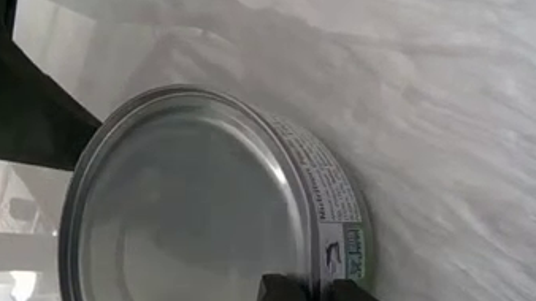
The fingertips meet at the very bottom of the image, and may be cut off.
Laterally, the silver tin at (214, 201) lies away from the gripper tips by 0.024 m left.
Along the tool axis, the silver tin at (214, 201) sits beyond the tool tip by 0.027 m.
